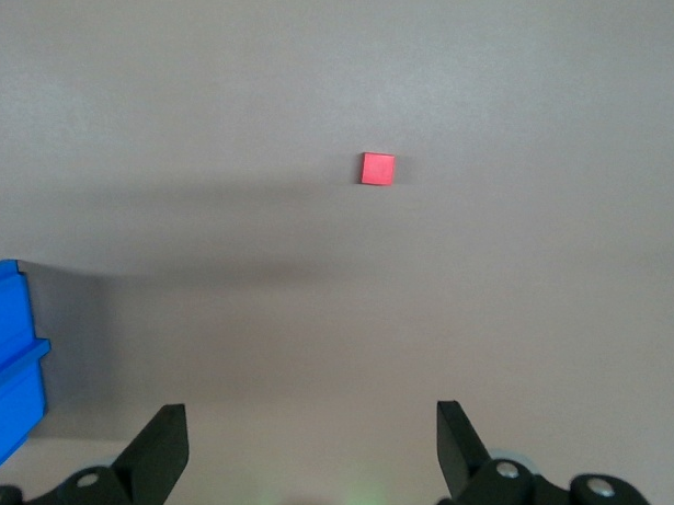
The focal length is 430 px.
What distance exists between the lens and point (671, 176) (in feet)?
1.739

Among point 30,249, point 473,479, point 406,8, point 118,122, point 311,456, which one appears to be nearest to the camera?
point 473,479

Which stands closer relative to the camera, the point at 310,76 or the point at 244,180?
the point at 310,76

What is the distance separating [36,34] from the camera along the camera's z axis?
493 mm

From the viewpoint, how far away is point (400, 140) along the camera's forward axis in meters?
0.523

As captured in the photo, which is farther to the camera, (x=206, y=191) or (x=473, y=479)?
(x=206, y=191)

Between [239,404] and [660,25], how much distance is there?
2.371 ft

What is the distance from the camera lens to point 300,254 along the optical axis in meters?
0.562

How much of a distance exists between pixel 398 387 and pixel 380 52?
17.64 inches

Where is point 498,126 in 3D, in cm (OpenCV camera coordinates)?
(19.8, -15.5, 51.7)

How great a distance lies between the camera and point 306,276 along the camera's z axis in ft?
1.869

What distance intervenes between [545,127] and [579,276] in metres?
0.206

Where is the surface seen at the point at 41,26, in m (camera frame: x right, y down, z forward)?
(-0.341, -0.261, 0.491)

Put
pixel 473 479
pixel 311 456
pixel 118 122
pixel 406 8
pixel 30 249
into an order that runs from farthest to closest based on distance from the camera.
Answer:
1. pixel 311 456
2. pixel 30 249
3. pixel 118 122
4. pixel 406 8
5. pixel 473 479

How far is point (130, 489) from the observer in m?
0.112

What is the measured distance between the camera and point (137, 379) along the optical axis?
613 mm

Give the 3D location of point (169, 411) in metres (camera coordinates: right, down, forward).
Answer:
(-0.058, 0.055, 0.145)

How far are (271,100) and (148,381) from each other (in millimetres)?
432

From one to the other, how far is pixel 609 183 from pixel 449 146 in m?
0.213

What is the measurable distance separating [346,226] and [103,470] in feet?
1.501

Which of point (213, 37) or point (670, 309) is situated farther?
point (670, 309)

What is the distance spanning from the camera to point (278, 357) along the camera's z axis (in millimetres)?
602

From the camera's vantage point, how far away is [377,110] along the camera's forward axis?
514mm
